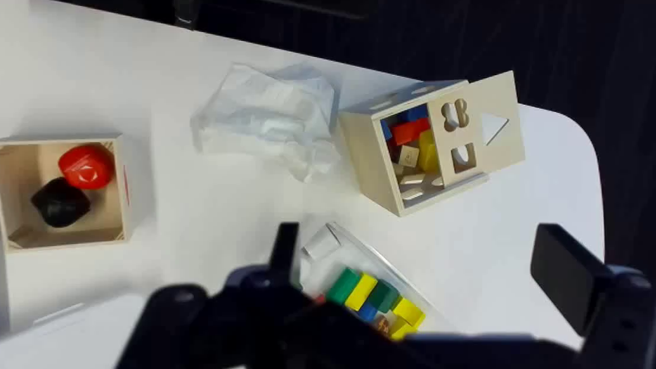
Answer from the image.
distance from the spot at pixel 178,187 to the spot at pixel 480,255? Answer in m.

~0.534 metres

Next, the distance between the point near 360,259 and the light-wood shape-sorter cube near 368,159. Answer in m.

It comes to 0.201 metres.

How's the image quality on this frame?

The tabletop is brightly lit and the picture is a bit soft, with the gripper parts and floor very dark.

how far the point near 322,243 from the spot at pixel 588,340
Answer in m.

About 0.568 metres, straight-line.

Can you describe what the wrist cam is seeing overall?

It's a view down onto a white table with a light-wood shape-sorter box, an open wooden box and a container of colored blocks. A crumpled white plastic bag or wrapper lies between them. Dark gripper parts block some of the lower edge, and the floor beyond the table is dark.

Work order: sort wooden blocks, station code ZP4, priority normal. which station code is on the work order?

Station code ZP4

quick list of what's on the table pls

A wooden shape sorter with blocks in it, an open wooden box holding a red and a black object, a crumpled white bag or wrapper, and a container of colored blocks.

From the camera, how far is the light-wood shape-sorter cube near 368,159? Answer in m.

0.595 metres, roughly.

